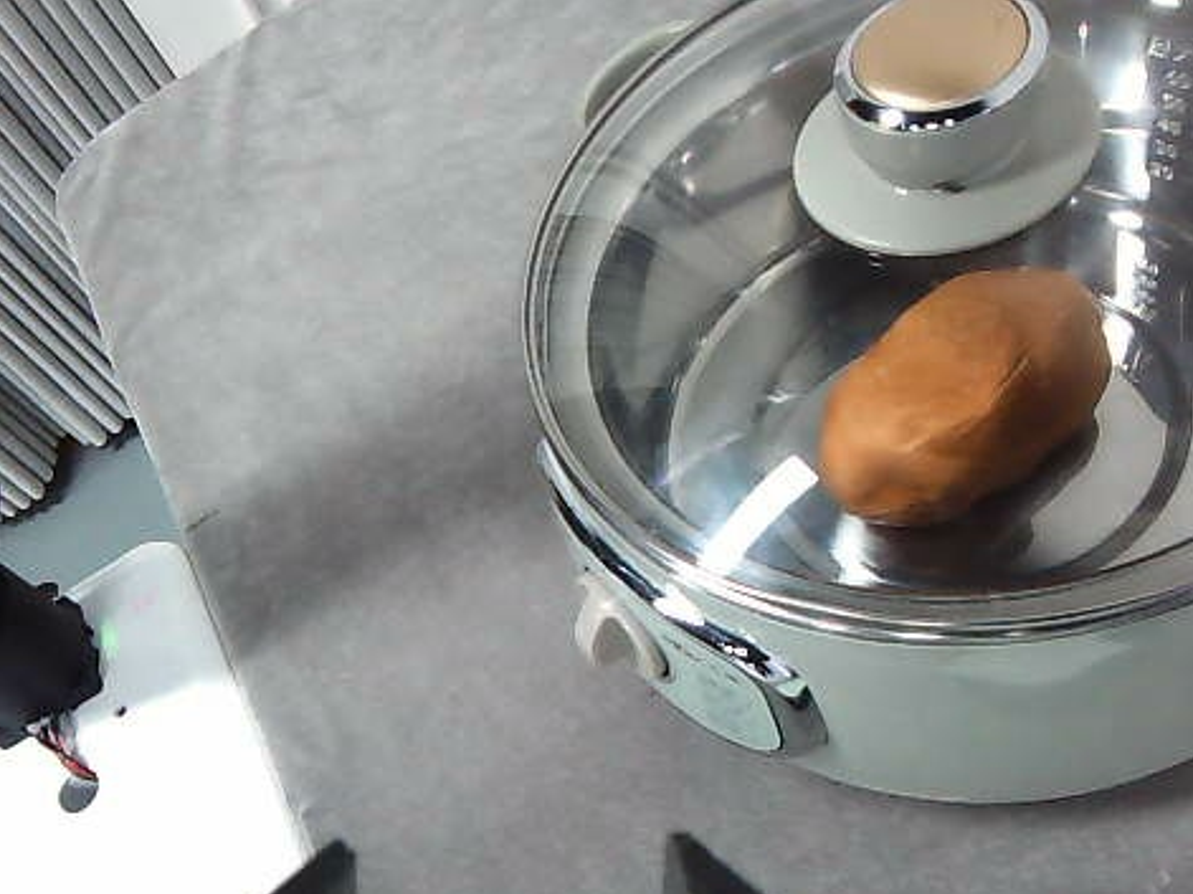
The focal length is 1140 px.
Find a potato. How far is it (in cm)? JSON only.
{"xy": [986, 376], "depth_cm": 32.2}
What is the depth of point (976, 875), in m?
0.359
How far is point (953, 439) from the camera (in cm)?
32.2
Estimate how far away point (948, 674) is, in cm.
27.1
